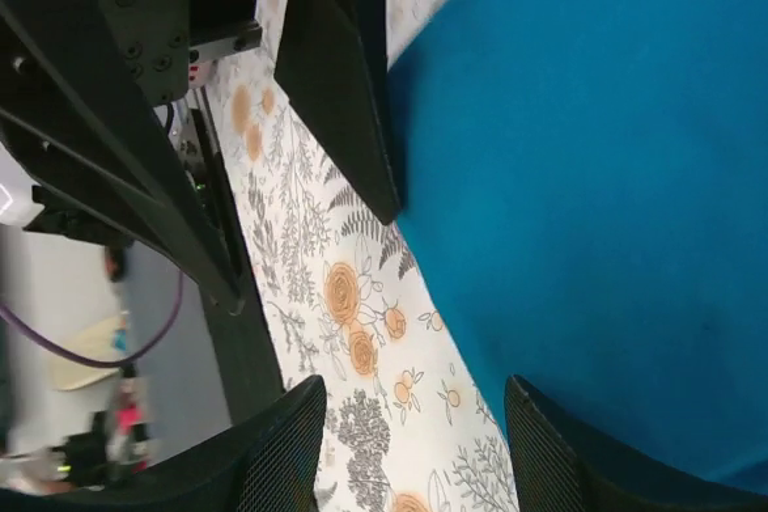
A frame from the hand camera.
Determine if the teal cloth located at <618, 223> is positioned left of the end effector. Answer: no
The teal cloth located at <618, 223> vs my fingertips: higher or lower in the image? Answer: higher
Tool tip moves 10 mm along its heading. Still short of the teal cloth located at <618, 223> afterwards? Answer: yes
